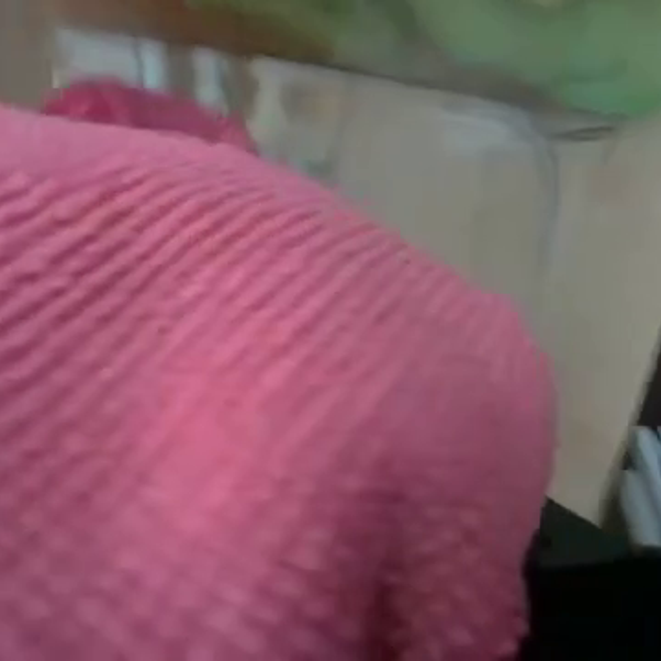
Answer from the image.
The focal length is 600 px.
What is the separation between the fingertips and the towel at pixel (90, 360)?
0.069 m.

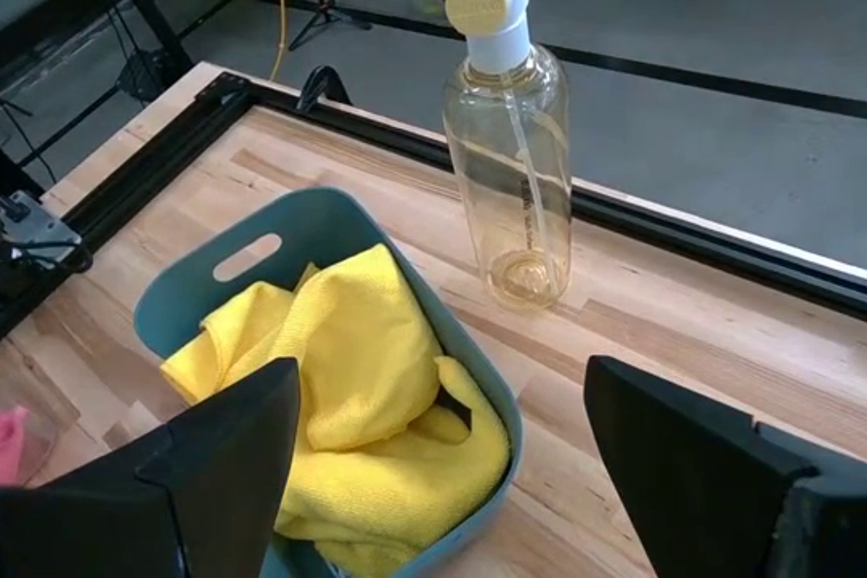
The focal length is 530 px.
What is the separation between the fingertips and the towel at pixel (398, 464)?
0.241 m.

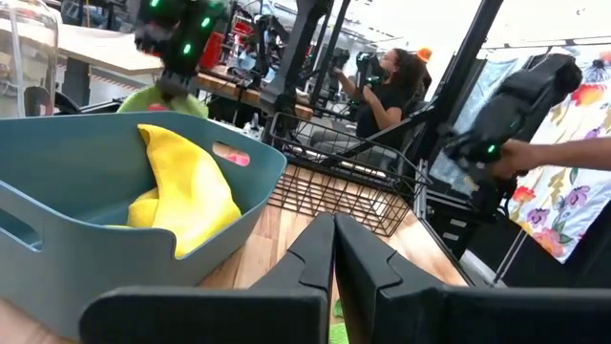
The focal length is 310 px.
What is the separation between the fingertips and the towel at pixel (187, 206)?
0.283 m.

